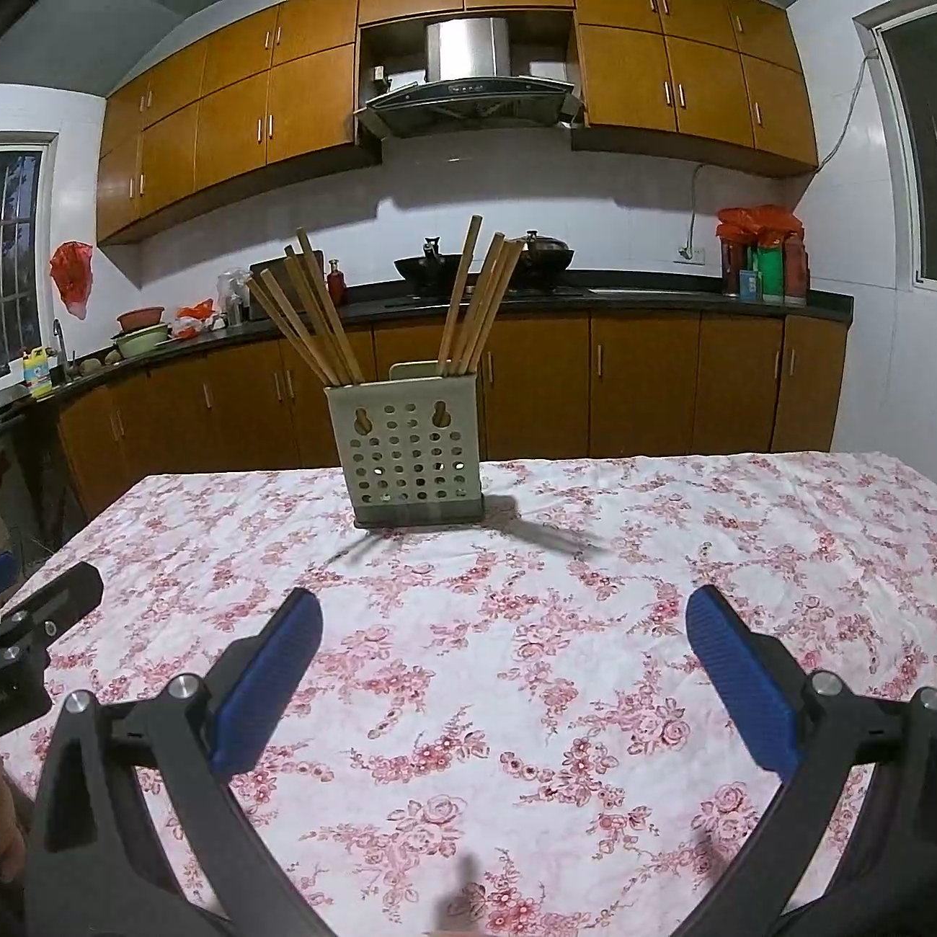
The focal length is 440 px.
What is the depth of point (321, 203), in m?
1.767
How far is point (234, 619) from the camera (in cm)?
29.8
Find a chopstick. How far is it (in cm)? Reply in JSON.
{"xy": [450, 330], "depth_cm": 33.8}
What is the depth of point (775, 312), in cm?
143.1
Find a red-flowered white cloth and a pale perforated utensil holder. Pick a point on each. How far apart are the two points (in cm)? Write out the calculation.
Red-flowered white cloth: at (506, 743), depth ≈ 21.2 cm
Pale perforated utensil holder: at (409, 431), depth ≈ 38.6 cm
Gap across the image ≈ 20.4 cm
Depth gap = 38.6 − 21.2 = 17.4 cm
Total distance = √(gap across the image² + depth gap²) = √(20.4² + 17.4²) = 26.8 cm
